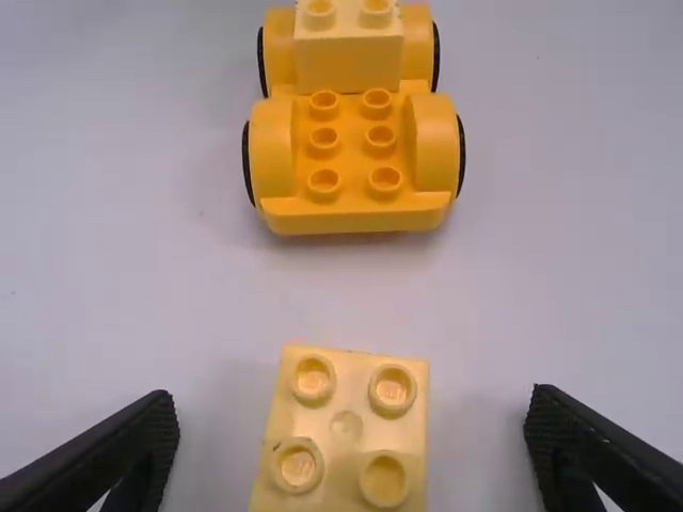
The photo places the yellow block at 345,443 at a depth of 8 cm.
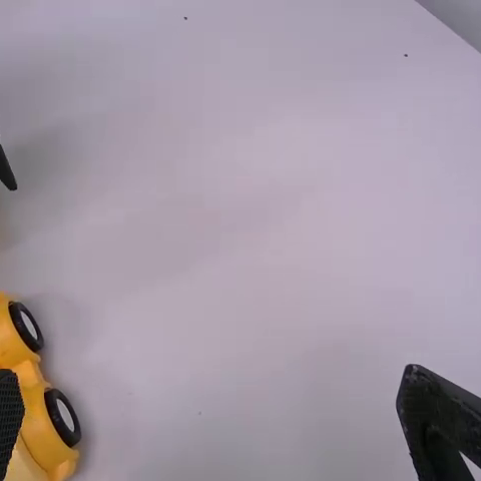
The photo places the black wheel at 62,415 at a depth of 17 cm.
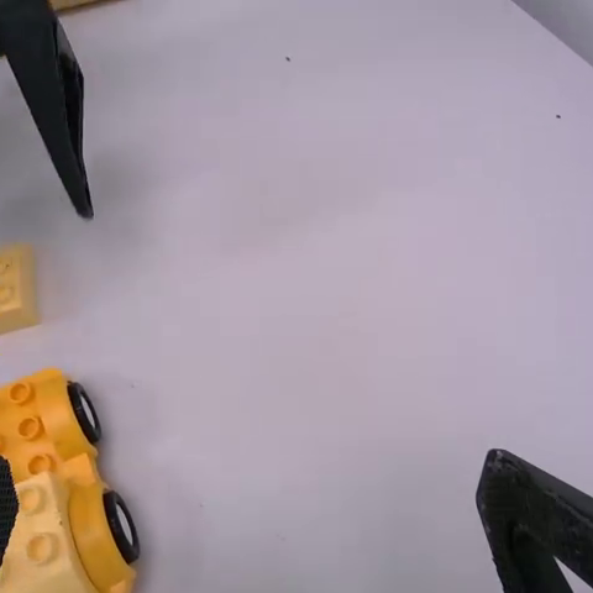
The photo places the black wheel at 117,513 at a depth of 18 cm.
